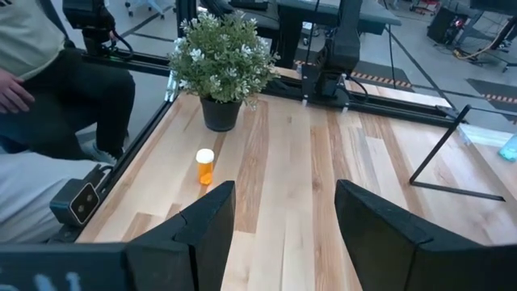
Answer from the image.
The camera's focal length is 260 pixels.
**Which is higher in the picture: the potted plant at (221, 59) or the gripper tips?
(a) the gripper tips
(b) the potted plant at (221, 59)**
b

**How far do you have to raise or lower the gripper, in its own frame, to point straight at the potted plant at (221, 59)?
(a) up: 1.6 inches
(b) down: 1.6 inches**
a

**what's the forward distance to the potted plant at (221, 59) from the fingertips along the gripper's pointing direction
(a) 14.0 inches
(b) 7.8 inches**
a

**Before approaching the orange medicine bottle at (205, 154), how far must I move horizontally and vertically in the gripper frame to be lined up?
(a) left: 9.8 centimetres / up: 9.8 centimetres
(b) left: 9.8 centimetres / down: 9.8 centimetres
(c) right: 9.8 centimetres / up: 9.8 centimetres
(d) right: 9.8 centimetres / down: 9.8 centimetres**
b

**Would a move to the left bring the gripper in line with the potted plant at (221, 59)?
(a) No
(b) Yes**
b

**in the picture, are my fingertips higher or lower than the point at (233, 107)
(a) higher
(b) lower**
b

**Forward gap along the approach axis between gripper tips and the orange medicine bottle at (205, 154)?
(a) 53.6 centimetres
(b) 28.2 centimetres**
b

